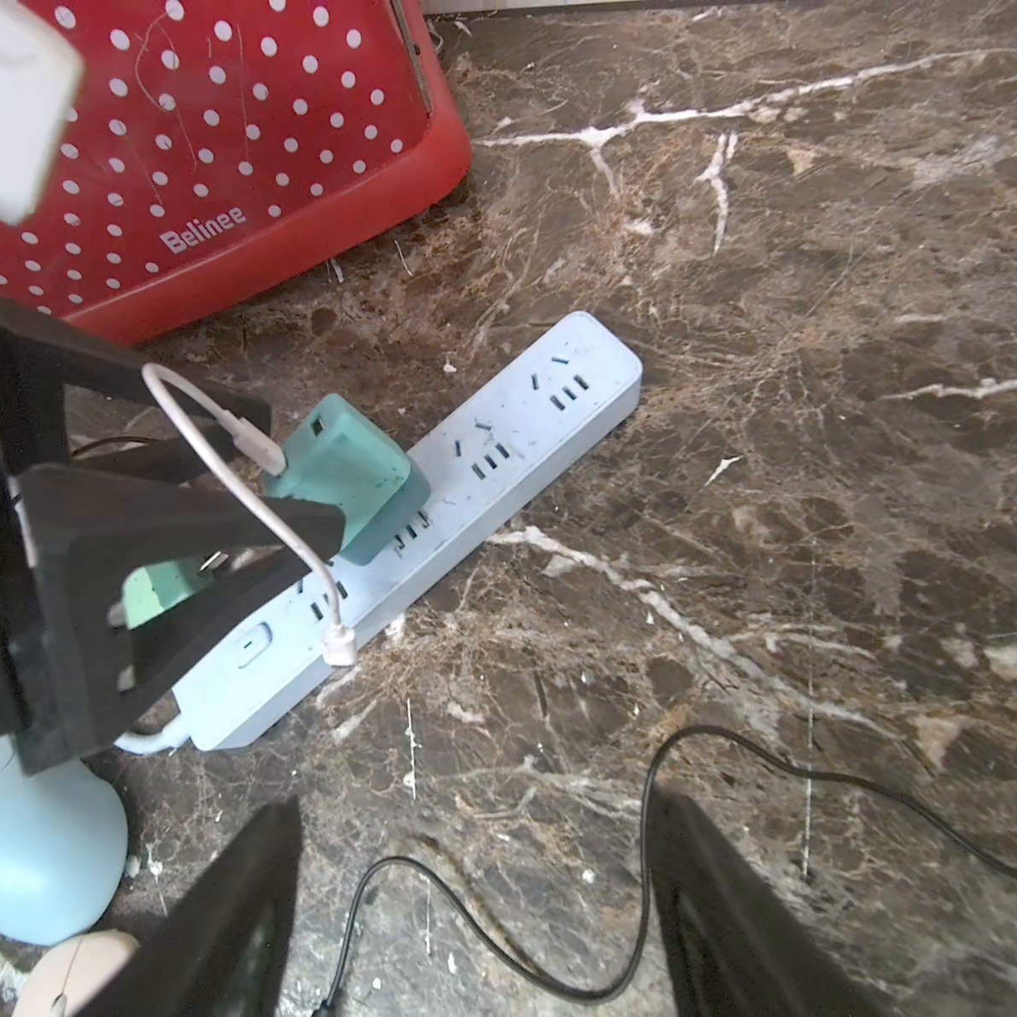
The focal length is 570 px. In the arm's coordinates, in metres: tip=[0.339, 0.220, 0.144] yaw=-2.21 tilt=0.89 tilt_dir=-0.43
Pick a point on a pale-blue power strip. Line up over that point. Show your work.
Pale-blue power strip: at (553, 404)
Where the gripper would land: (561, 796)
Gap right in the picture ≈ 0.007 m
Gap up in the picture ≈ 0.138 m
Picture right, in the arm's axes = (cos(yaw), sin(yaw)) = (cos(-2.21), sin(-2.21)) = (-0.597, -0.803)
Picture up, in the arm's axes = (-sin(yaw), cos(yaw)) = (0.803, -0.597)
Move = gap right × picture right + gap up × picture up = 0.007 × (-0.597, -0.803) + 0.138 × (0.803, -0.597) = (0.107, -0.088) m
Target = tip + move = (0.339, 0.220) + (0.107, -0.088) = (0.446, 0.132) m
Distance to move = √(0.107² + (-0.088)²) = 0.139 m
Lined up before moving (within 0.02 m)? 0.139 ≥ 0.02, so no
